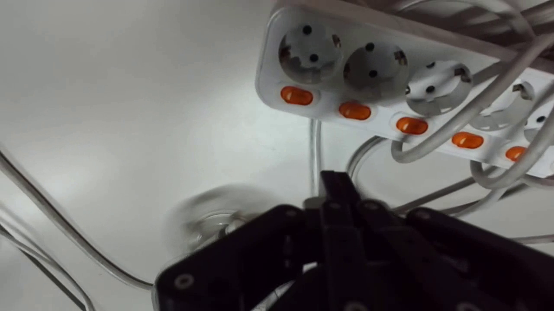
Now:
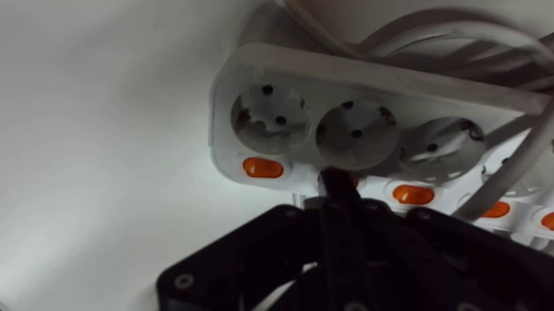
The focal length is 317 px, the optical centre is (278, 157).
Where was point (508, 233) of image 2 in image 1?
[480, 163]
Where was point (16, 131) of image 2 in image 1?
[96, 52]
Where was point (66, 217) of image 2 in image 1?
[126, 130]
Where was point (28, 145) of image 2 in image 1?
[105, 64]
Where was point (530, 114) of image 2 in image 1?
[503, 61]
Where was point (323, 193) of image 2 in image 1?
on the gripper
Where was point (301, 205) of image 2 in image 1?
[319, 134]
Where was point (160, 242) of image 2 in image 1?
[200, 157]
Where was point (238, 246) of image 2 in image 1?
on the gripper
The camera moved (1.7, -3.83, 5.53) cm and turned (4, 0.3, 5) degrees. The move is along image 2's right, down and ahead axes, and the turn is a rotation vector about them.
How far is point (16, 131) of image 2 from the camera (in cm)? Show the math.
Same point in image 1: (96, 52)
Lens distortion: small
With the camera's turn undone = (96, 52) rotated by (-4, -0.3, -5) degrees = (90, 92)
Disparity in x = 90 - 16 = 74 px
Pixels from centre = 90 - 278 = -188 px
Depth = (focal length * move right - pixels from centre * move ahead) / disparity = (317 * 1.7 - (-188) * 5.53) / 74 = (538.9 - (-1039.64)) / 74 = 1578.54 / 74 = 21.3 cm
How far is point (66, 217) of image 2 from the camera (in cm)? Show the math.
Same point in image 1: (126, 130)
Lens distortion: small
With the camera's turn undone = (126, 130) rotated by (-4, -0.3, -5) degrees = (123, 166)
Disparity in x = 123 - 66 = 57 px
Pixels from centre = 123 - 278 = -155 px
Depth = (focal length * move right - pixels from centre * move ahead) / disparity = (317 * 1.7 - (-155) * 5.53) / 57 = (538.9 - (-857.15)) / 57 = 1396.05 / 57 = 24.5 cm
